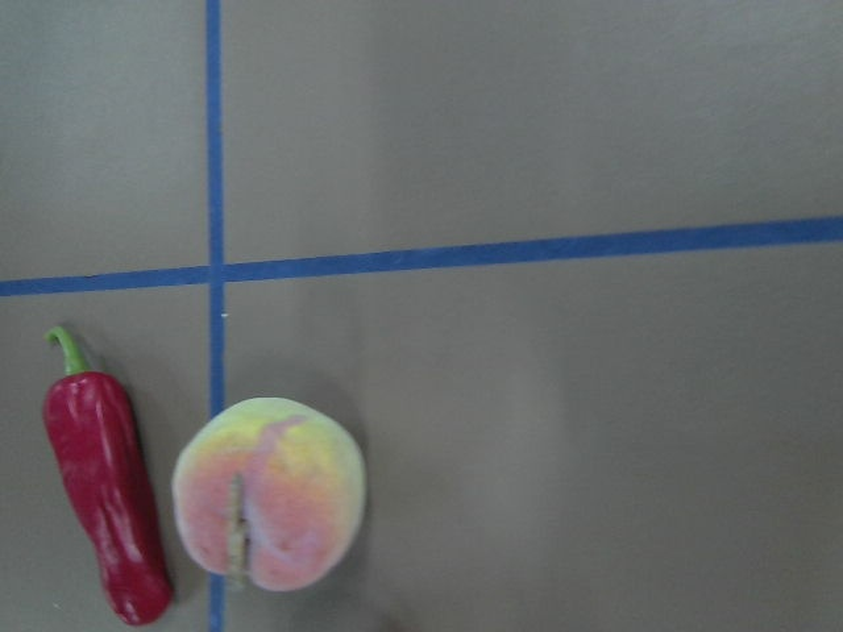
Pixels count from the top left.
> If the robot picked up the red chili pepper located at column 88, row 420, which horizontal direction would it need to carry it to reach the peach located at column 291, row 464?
right
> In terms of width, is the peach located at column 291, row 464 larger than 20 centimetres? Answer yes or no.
no
